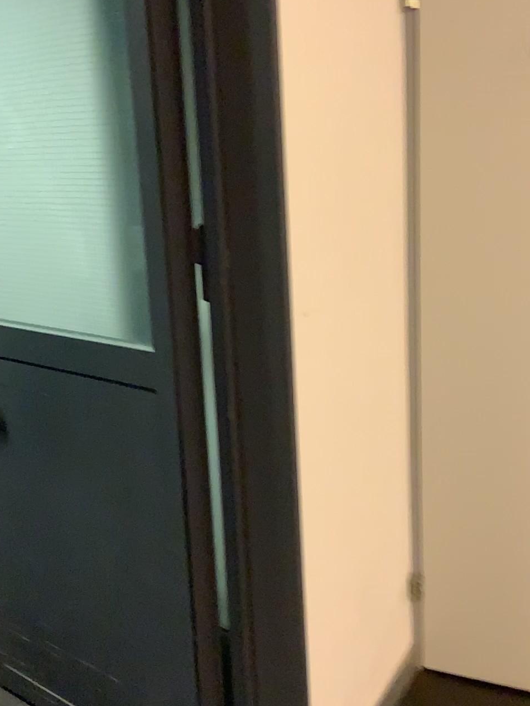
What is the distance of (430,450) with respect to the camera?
7.56 feet

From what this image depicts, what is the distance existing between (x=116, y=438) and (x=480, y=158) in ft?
3.46

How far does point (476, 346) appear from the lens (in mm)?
2192

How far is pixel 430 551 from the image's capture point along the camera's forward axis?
2371 mm

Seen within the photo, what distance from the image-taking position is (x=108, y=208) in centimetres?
176

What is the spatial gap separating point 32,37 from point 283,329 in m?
0.81

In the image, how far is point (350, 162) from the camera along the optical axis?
1.93 meters

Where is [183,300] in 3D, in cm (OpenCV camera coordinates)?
(-16, -10, 171)

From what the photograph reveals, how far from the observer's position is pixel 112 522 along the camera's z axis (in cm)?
197

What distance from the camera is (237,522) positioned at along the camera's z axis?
178 cm

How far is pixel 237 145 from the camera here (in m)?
1.59

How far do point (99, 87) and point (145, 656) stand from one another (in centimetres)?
122

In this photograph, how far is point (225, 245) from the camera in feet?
5.38

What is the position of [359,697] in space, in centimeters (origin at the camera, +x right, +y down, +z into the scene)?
(23, 84, 219)

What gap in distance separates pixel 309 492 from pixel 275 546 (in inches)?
6.5

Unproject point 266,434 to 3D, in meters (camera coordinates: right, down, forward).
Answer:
(0.00, 0.16, 1.70)

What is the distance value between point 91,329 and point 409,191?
855 mm
